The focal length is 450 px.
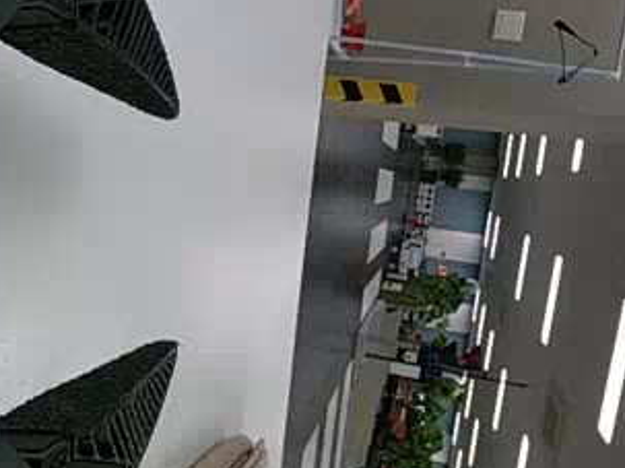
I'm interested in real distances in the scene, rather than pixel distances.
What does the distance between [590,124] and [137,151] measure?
89.99 inches

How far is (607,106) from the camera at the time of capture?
1.76 m

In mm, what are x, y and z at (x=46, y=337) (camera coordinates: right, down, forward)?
(-136, 53, 243)

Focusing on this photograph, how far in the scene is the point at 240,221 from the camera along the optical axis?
43.8cm

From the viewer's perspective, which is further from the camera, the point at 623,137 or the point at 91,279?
the point at 623,137

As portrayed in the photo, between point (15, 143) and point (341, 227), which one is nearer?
point (15, 143)

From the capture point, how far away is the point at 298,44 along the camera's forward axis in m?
0.50

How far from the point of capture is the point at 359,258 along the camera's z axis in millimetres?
6253

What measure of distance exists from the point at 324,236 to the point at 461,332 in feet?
27.34

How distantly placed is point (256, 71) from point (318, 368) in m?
4.60

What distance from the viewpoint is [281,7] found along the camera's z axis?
1.464 feet

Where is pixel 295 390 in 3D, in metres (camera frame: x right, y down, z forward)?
(-0.139, 1.417, 4.078)

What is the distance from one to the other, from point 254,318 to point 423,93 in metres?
1.75

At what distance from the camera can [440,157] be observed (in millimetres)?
12009

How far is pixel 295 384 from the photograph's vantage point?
13.314 feet

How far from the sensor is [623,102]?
1737 millimetres

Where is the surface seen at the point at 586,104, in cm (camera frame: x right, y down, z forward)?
(116.6, -55.4, 178.1)

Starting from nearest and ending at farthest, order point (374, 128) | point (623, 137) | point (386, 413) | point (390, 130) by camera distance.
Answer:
point (623, 137) < point (374, 128) < point (390, 130) < point (386, 413)

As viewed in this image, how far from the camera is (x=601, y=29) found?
1738 millimetres

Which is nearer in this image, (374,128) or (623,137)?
(623,137)

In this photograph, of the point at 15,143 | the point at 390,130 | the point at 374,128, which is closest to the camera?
the point at 15,143

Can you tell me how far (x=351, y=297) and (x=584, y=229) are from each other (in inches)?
118.84

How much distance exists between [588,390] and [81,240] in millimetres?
5183
